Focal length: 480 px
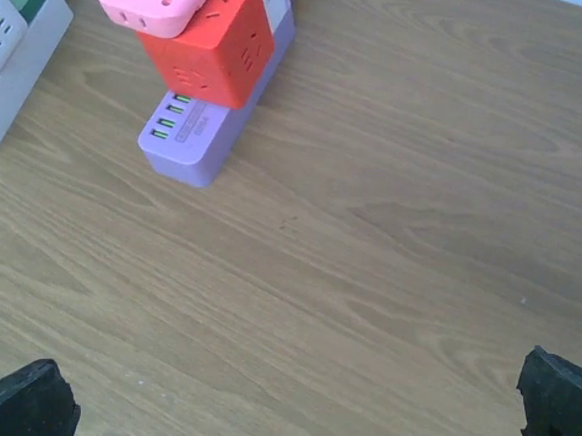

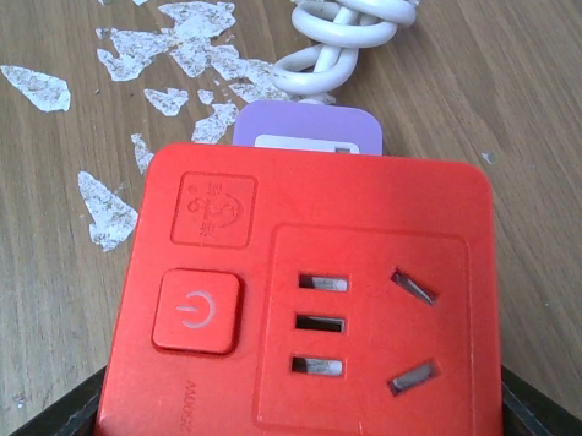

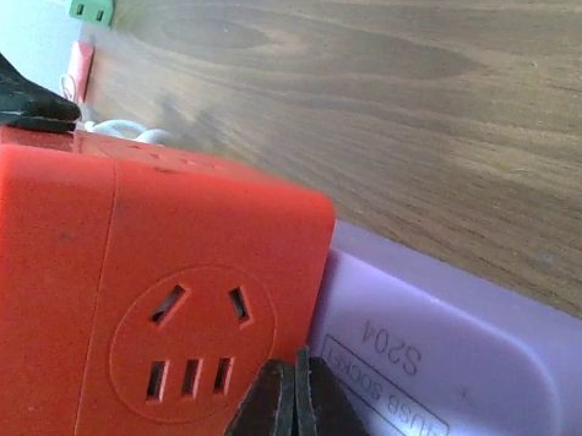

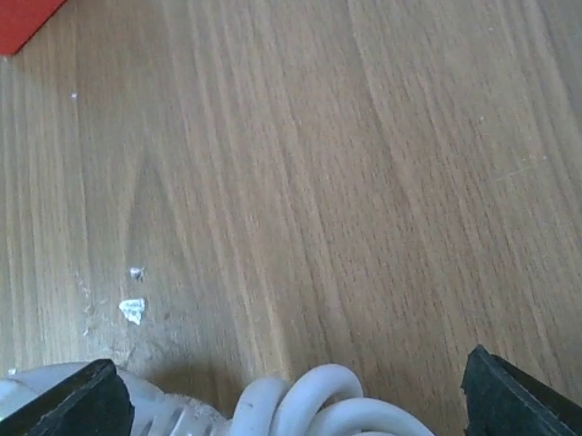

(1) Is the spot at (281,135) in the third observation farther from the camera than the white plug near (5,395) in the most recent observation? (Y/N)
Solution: Y
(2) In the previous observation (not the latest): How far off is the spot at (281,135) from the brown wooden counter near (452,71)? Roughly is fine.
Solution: Roughly 8 centimetres
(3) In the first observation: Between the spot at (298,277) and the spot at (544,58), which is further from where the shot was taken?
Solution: The spot at (544,58)
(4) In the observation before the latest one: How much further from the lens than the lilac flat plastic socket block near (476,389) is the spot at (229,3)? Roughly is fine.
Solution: Roughly 17 centimetres
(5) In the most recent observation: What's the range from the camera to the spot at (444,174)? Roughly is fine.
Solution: Roughly 14 centimetres
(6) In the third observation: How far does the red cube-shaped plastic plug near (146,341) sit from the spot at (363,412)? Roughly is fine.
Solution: Roughly 4 centimetres
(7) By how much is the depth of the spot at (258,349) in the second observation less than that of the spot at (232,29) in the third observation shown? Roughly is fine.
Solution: 16 centimetres
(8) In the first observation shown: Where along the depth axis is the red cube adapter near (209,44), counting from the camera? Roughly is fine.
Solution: Roughly 27 centimetres
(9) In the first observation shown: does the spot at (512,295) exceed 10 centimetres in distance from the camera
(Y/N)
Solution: Y
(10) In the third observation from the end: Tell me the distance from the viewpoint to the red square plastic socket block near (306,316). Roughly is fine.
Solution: Roughly 7 centimetres
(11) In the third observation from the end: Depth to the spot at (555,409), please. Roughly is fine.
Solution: Roughly 7 centimetres
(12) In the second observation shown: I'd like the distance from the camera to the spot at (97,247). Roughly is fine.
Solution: Roughly 17 centimetres
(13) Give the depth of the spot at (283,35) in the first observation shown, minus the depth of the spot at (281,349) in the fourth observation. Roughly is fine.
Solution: 23 centimetres
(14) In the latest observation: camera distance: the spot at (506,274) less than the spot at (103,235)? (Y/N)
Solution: Y
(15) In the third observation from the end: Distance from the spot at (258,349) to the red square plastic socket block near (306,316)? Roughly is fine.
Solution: Roughly 1 centimetre
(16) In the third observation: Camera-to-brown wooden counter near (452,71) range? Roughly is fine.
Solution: Roughly 12 centimetres
